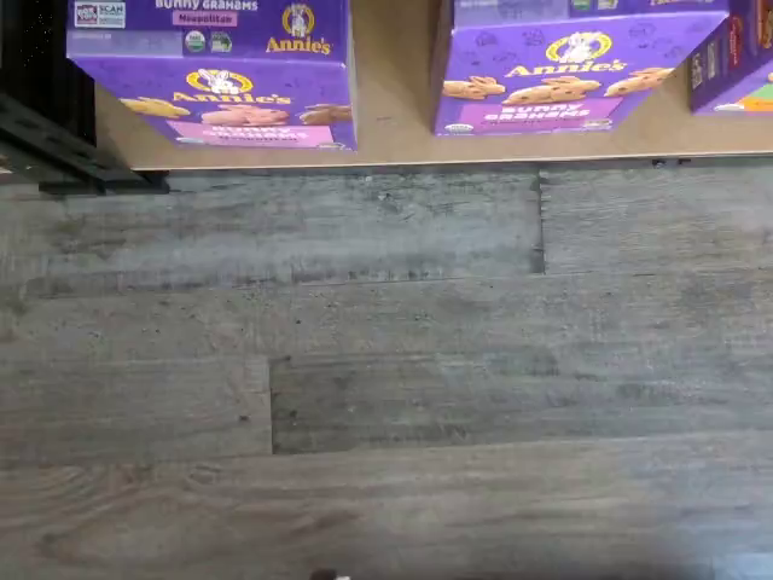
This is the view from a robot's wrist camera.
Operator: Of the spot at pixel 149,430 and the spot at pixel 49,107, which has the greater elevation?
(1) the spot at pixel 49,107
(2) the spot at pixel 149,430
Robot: 1
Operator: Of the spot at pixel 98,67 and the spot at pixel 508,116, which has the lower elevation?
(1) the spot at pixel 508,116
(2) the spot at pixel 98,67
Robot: 1
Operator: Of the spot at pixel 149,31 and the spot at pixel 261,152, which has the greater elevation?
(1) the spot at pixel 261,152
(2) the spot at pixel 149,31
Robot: 2
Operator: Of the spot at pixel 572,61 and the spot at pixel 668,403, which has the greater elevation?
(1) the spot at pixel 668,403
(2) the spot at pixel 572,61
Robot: 2
